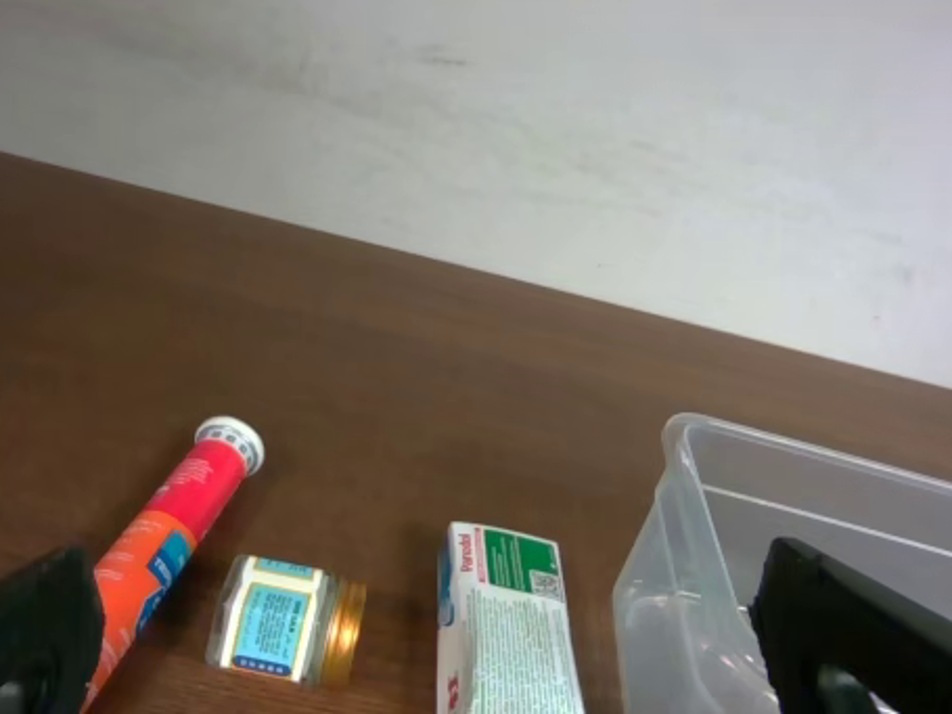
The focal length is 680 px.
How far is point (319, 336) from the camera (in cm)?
46.9
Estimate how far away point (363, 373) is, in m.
0.442
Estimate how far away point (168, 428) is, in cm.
35.6
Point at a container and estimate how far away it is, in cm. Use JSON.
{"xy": [291, 608], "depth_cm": 23.9}
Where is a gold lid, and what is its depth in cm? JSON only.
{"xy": [352, 595], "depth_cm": 25.3}
